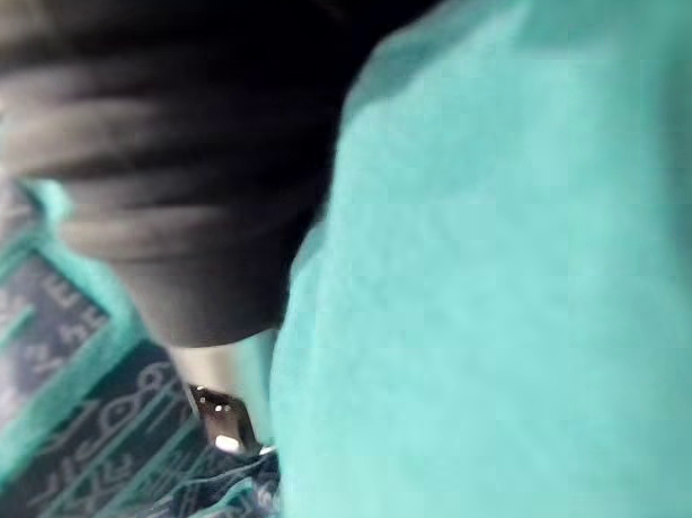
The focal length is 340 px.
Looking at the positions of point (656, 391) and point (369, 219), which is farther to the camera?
point (369, 219)

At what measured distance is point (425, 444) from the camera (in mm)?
46

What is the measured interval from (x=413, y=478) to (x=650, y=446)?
0.089 feet

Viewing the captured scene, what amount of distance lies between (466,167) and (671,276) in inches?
1.12

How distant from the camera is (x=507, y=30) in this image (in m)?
0.05

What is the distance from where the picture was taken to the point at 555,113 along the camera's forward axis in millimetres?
48

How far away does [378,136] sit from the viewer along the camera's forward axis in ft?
0.21

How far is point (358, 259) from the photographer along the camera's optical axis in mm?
59

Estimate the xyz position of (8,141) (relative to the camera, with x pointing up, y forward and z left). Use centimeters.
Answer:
(3.9, 11.1, 11.1)

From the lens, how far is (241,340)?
0.341 feet

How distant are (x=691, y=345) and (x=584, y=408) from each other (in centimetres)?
1.3

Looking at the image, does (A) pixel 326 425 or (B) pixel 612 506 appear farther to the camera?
(A) pixel 326 425

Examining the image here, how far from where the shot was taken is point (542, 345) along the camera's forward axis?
0.04 meters

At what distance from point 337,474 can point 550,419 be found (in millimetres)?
33

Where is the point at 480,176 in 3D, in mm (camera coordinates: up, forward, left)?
(12, 52, -20)

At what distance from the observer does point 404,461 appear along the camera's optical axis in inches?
1.85

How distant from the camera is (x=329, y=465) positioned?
5.5 centimetres

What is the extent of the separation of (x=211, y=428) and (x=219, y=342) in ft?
0.19

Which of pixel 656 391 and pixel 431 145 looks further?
pixel 431 145

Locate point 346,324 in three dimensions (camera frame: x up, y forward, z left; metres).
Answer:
(-0.011, 0.058, 0.000)
